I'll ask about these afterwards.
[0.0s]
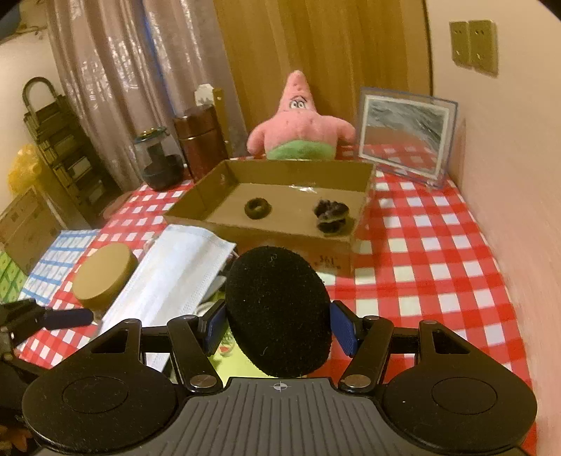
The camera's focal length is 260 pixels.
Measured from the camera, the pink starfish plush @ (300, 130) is 0.497 meters away.
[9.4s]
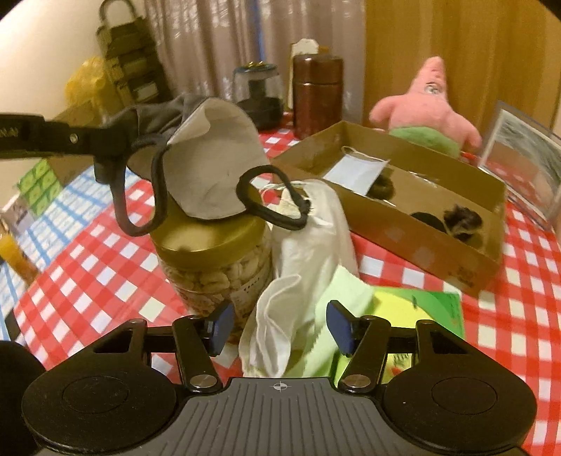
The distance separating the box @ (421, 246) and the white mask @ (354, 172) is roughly 0.206 meters.
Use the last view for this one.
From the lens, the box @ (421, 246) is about 0.273 meters away.
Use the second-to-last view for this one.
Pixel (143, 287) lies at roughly 0.227 meters from the camera.
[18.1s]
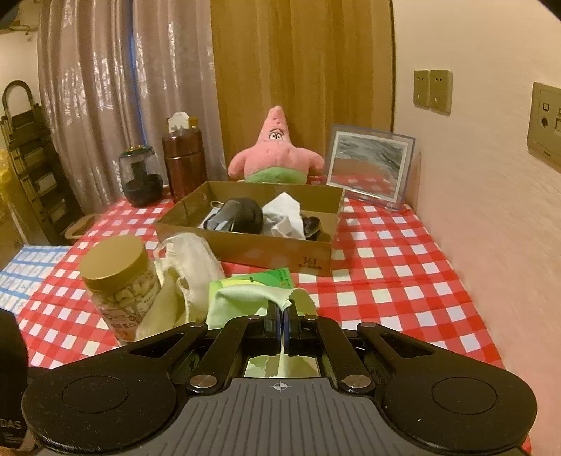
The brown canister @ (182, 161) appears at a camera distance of 0.607 meters.
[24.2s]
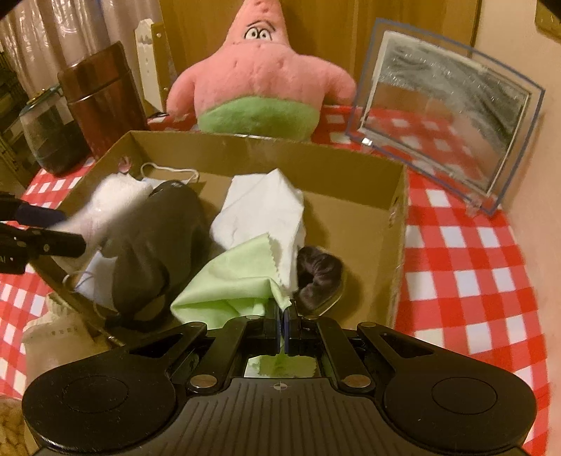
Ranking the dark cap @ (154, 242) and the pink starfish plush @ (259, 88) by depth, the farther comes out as the pink starfish plush.
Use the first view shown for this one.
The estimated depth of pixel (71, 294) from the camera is 0.420 meters.
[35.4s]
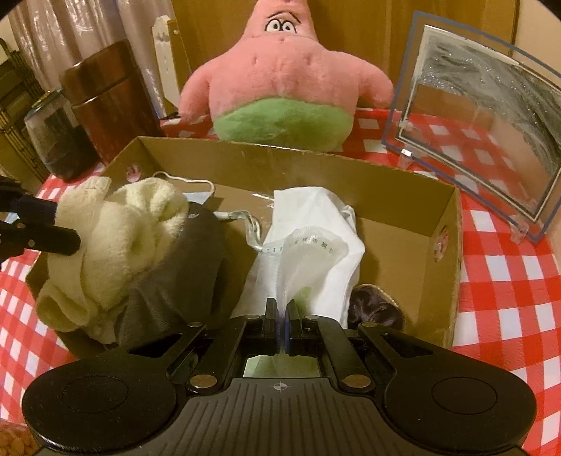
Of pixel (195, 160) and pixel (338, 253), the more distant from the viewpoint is pixel (195, 160).
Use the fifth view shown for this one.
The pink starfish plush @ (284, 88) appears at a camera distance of 0.203 meters.
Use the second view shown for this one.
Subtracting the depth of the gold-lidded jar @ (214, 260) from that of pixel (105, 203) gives 0.774 meters.
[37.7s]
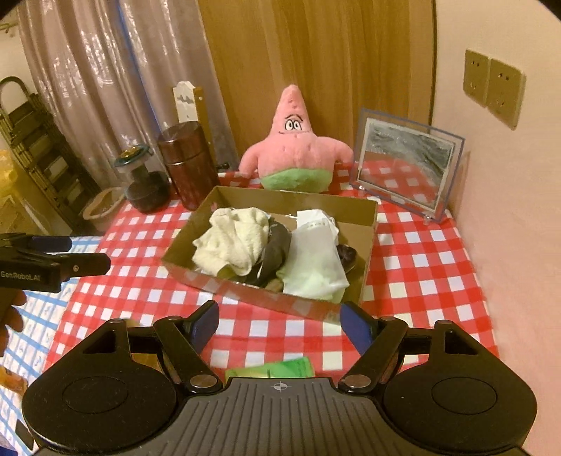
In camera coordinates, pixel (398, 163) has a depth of 0.462 meters.
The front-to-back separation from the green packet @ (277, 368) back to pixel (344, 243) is 0.204 meters.
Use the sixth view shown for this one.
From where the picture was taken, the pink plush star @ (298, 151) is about 0.481 meters away.
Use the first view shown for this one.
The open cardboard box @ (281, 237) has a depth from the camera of 0.338 meters.
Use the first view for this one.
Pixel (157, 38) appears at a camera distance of 1.116 meters.
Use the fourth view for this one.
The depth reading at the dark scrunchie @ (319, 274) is 0.179 meters.
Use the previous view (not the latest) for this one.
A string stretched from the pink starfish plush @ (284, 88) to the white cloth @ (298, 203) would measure 0.106 meters.
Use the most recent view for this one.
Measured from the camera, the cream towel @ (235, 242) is 0.418 meters away.
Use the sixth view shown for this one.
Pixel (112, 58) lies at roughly 1.045 meters from the camera.
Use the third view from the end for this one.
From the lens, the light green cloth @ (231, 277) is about 0.159 meters away.
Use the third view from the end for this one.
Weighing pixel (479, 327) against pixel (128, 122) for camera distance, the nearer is pixel (479, 327).
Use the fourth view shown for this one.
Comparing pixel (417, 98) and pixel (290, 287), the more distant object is pixel (417, 98).
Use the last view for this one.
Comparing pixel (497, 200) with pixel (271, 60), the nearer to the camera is pixel (497, 200).
